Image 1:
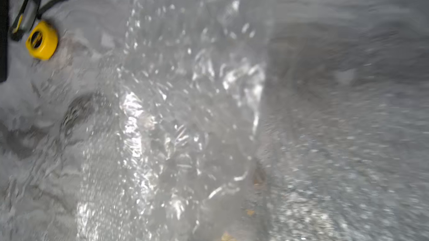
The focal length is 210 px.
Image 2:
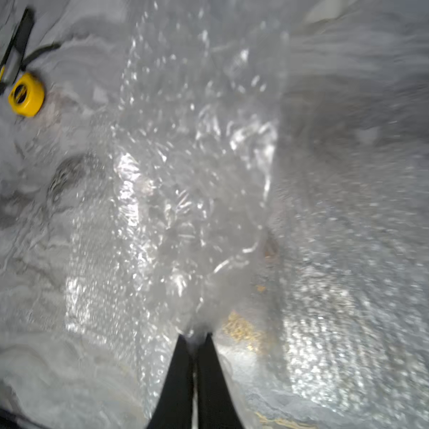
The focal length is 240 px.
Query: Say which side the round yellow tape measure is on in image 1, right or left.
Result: Left.
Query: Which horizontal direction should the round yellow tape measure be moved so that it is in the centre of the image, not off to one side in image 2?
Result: Right.
